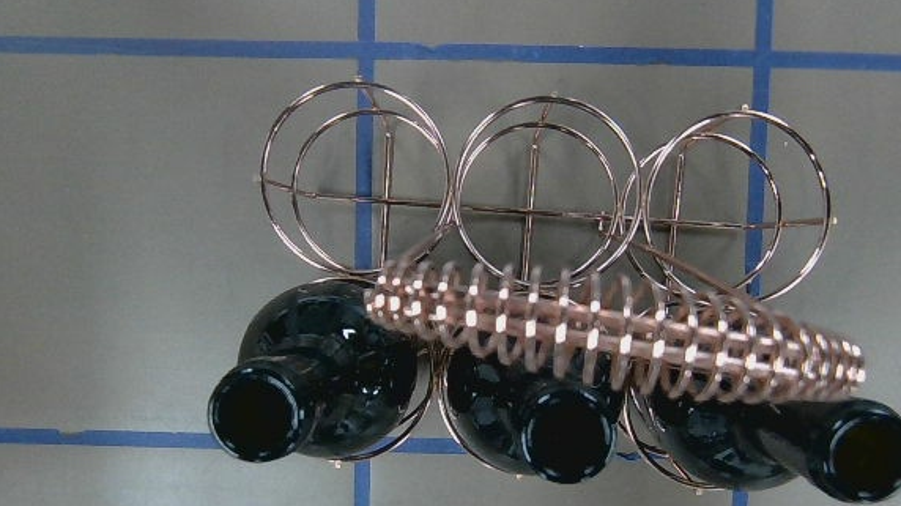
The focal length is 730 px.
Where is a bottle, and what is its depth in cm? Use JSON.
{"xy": [320, 383], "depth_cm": 21.4}
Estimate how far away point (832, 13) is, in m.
0.43
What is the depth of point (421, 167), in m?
0.44
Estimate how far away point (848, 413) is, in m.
0.19
